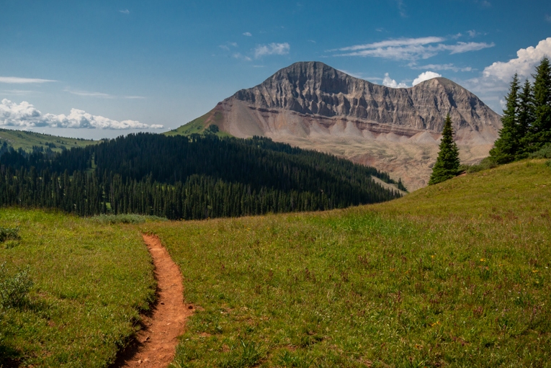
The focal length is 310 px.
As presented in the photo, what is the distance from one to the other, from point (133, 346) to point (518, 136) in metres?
68.5

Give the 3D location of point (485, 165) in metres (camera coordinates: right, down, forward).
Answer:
(33.27, -2.90, 51.47)

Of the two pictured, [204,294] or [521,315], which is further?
[204,294]

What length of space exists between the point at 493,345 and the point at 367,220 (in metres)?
13.4

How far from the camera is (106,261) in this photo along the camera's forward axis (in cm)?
1460

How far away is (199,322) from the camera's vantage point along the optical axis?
33.7 feet

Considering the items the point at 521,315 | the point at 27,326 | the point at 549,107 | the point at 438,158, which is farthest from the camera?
the point at 438,158

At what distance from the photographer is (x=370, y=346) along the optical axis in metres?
9.02

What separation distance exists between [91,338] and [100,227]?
1535 centimetres

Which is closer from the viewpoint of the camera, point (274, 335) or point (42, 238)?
point (274, 335)

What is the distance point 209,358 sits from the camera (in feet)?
27.2

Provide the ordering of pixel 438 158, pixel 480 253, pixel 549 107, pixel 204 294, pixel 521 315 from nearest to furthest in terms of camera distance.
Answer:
pixel 521 315 < pixel 204 294 < pixel 480 253 < pixel 549 107 < pixel 438 158

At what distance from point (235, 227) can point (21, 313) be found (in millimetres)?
12843

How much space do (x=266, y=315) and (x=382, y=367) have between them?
13.0 feet

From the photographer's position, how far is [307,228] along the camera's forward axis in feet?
64.7

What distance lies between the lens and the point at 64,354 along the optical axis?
7.79 m

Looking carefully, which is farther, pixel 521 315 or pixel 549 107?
pixel 549 107

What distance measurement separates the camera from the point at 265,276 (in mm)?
13738

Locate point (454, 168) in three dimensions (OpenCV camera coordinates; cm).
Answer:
(3585, -309, 6481)

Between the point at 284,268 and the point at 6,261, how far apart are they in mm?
11502

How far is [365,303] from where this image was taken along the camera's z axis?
1149cm

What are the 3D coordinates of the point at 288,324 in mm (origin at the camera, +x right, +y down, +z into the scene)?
(387, 4504, 10084)

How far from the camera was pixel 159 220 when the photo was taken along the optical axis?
3463 cm
